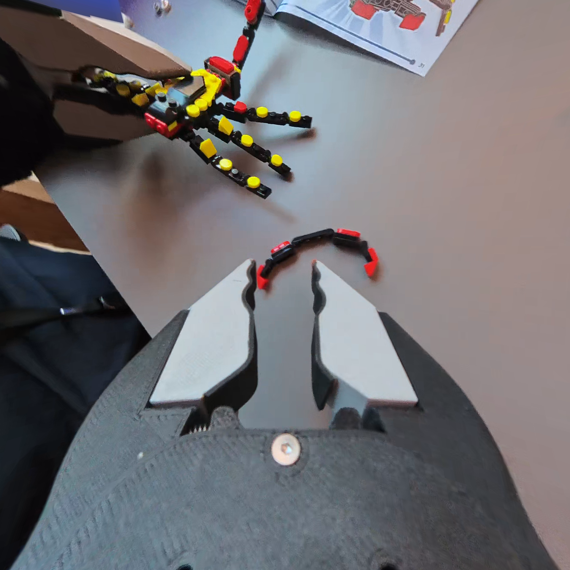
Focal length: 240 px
<question>How do the spot at pixel <115, 209> and the spot at pixel <270, 508> compare, which is closer to the camera? Tell me briefly.</question>
<answer>It's the spot at pixel <270, 508>.</answer>
<question>Which object lies further away from the lens, the spot at pixel <155, 28> or the spot at pixel <321, 312>? Tell me briefly.</question>
<answer>The spot at pixel <155, 28> is deeper.</answer>
<question>How much further from the camera does the spot at pixel <258, 60> appear to be than the spot at pixel <415, 106>? I need it in inches. Tell me briefly.</question>
<answer>My estimate is 1.6in.</answer>
<question>Can you tell how far the spot at pixel <129, 298> is from the camera? I need it in inches. Tell me briefly.</question>
<answer>9.2in or so.</answer>
<question>Quick check: how far is the spot at pixel <270, 508> from the spot at pixel <115, 209>? I need it in inches. Tell me briefly.</question>
<answer>Approximately 11.4in.</answer>
<question>I want to know how far the spot at pixel <258, 60> is from the spot at pixel <129, 298>. I need it in inches. Tell me briefly.</question>
<answer>I'd say 9.4in.</answer>
